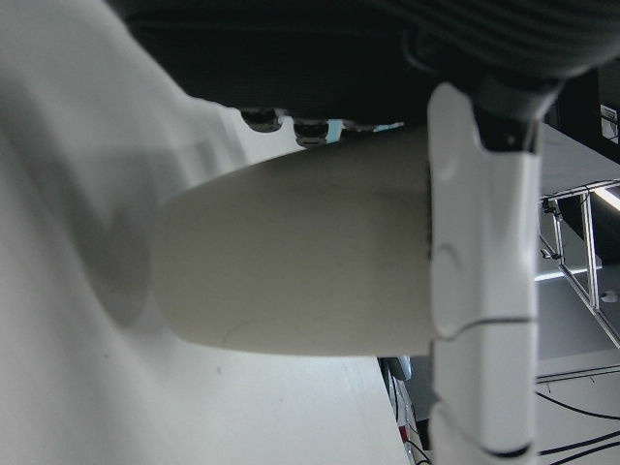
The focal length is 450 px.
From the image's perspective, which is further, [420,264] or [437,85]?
[420,264]

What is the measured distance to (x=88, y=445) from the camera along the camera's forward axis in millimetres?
127

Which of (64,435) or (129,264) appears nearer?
(64,435)

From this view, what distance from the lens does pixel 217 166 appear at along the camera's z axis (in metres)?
0.254

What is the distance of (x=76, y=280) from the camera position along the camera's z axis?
0.136 meters

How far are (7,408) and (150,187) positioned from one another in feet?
0.326

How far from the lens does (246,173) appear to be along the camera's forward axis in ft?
0.439

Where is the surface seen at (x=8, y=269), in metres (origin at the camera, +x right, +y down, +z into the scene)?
(-0.078, 0.010, 0.115)

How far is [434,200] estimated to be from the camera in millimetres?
80

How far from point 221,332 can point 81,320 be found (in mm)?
43

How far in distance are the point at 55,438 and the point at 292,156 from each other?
0.325 feet

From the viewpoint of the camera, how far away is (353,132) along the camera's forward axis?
0.520ft

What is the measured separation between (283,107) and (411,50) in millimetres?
31

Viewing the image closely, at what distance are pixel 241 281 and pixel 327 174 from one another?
3.7 cm

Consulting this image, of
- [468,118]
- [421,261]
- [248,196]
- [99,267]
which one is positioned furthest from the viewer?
[99,267]

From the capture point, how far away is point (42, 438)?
114 millimetres

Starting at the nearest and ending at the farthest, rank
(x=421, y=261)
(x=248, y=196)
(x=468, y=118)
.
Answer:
(x=468, y=118), (x=421, y=261), (x=248, y=196)

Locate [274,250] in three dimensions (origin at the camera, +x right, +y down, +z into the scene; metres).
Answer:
(-0.010, 0.005, 0.118)

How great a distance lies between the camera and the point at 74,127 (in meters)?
0.150

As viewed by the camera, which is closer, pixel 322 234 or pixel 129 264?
pixel 322 234

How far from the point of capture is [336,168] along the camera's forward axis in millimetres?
118

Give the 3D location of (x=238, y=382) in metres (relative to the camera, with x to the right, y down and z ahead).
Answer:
(-0.036, 0.075, 0.221)
